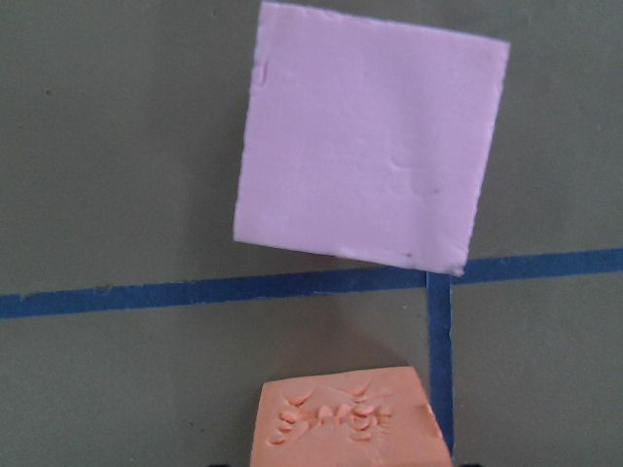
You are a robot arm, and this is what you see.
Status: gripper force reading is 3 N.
What is the Euclidean distance between the orange block at pixel (x=347, y=422) and the pink block at pixel (x=370, y=135)? 9.1 cm
Tell me how far into the scene the pink block at pixel (x=370, y=135) sits, measured from the camera. 11.3 cm
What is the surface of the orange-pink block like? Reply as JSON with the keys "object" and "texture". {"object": "orange-pink block", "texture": "dented and gouged"}
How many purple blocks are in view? There is one purple block in view.
Which one is more in the foreground, the orange block at pixel (x=347, y=422) or point (x=302, y=209)? point (x=302, y=209)
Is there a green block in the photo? No, there isn't.
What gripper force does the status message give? The status message gives a gripper force of 3 N.
